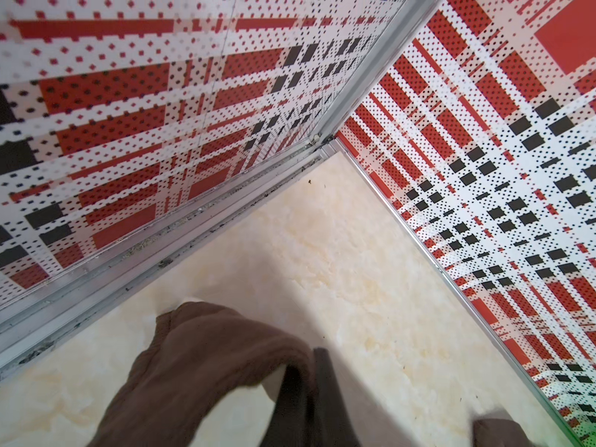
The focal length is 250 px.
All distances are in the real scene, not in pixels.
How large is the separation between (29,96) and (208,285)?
0.209 meters

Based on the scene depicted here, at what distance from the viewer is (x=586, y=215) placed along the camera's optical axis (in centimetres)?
37.3

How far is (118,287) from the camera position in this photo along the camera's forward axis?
264mm

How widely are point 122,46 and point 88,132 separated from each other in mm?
60

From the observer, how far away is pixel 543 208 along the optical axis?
15.85 inches

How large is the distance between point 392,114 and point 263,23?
34.9 centimetres

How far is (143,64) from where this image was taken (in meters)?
0.153

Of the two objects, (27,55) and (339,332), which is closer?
(27,55)

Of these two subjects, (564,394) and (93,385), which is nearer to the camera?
(93,385)

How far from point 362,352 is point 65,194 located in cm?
36.3

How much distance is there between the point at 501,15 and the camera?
0.321m

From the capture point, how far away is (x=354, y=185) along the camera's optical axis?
0.495m

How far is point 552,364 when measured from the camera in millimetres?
533

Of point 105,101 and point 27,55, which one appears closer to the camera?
point 27,55

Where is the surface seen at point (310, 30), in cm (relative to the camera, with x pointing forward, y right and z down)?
(24.5, 1.3, -17.8)

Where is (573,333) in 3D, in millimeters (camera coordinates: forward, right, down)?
(476, 548, 205)

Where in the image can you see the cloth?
(197, 360)

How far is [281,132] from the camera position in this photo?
420 millimetres
